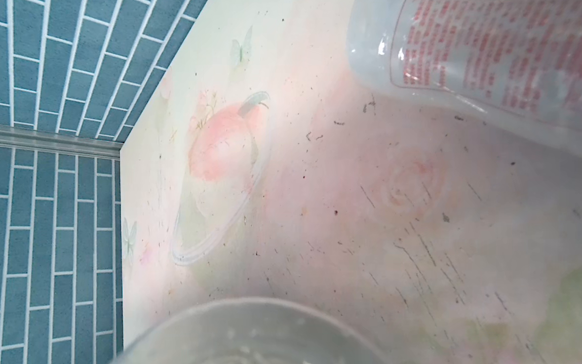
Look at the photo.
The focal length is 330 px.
What's the spatial distance between the surface at (128, 217) and the surface at (393, 288)? I need it in meters. Roughly is fine. Leave out the unit.
Answer:
0.60
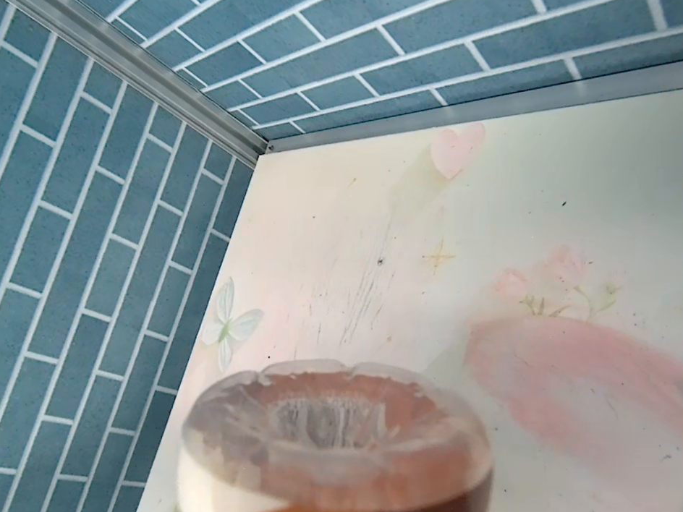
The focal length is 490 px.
What's the spatial distance between the surface at (346, 263) and the surface at (661, 128)? I need it in meters. Roughly is fine. Leave out the unit.
Answer:
0.26
